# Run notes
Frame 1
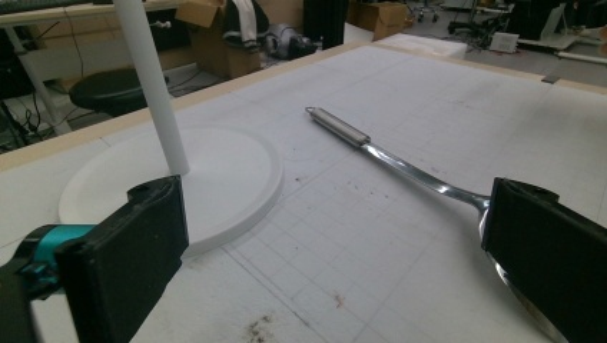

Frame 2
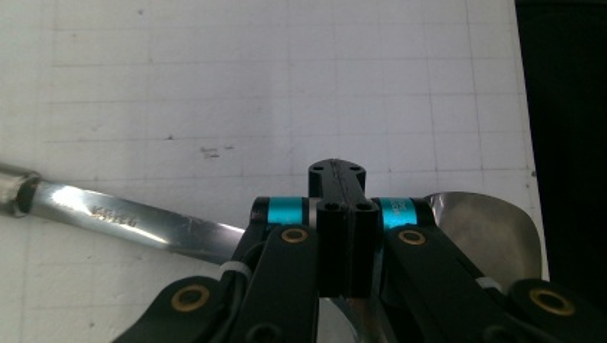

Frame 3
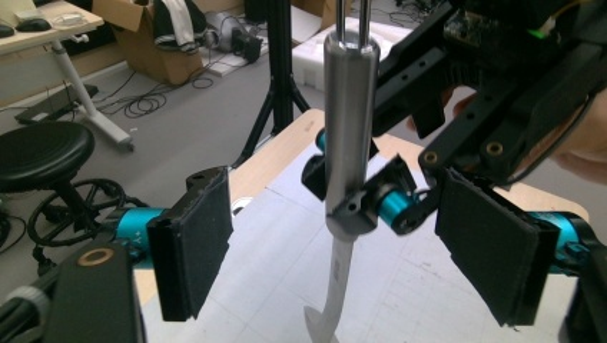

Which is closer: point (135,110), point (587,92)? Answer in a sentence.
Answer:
Between point (135,110) and point (587,92), the one closer to the camera is point (587,92).
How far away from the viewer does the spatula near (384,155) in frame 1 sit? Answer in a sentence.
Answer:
Seen from the camera, the spatula near (384,155) in frame 1 lies at a depth of 33.4 cm.
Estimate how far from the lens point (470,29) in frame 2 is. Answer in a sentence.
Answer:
The camera's distance to point (470,29) in frame 2 comes out to 16.1 cm.
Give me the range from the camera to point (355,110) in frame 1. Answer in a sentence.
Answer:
Relative to the camera, point (355,110) in frame 1 sits at a depth of 44.7 cm.
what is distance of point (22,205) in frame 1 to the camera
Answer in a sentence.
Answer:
Relative to the camera, point (22,205) in frame 1 sits at a depth of 28.7 cm.
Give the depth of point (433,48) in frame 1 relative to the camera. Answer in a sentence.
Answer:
Judging by eye, point (433,48) in frame 1 is 228.7 cm from the camera.
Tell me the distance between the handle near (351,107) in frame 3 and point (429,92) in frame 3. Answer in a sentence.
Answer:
Taking depth into account, the handle near (351,107) in frame 3 and point (429,92) in frame 3 are 6.6 cm apart.
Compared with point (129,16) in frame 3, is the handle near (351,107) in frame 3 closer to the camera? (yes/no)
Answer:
Yes.
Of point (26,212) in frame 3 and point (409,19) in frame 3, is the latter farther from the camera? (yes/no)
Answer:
Yes.
